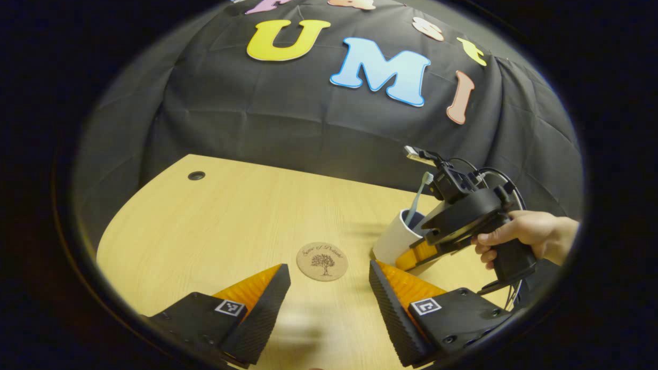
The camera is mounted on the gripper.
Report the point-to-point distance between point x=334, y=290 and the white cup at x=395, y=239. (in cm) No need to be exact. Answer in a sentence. I'd say 15cm.
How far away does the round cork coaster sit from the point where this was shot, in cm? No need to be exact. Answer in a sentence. I'd say 28cm.
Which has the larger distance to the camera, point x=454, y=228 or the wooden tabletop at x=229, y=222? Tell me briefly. Probably the wooden tabletop at x=229, y=222.
